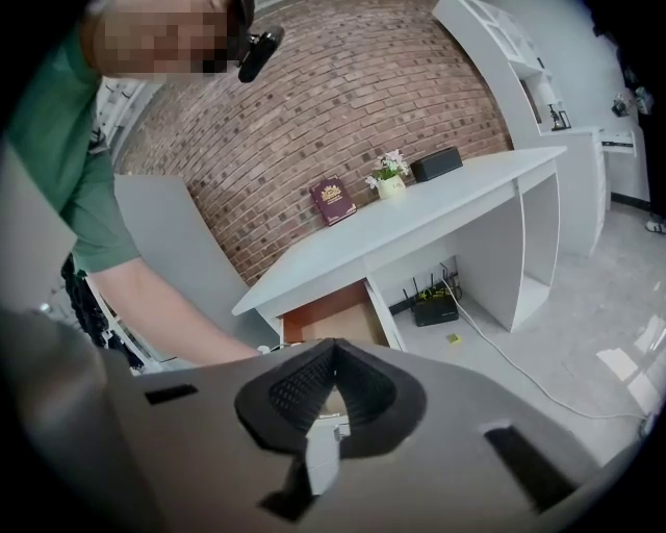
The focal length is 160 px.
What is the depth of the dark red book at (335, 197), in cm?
75.5
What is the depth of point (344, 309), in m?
0.501
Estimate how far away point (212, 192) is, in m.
0.777
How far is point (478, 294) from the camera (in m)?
0.706
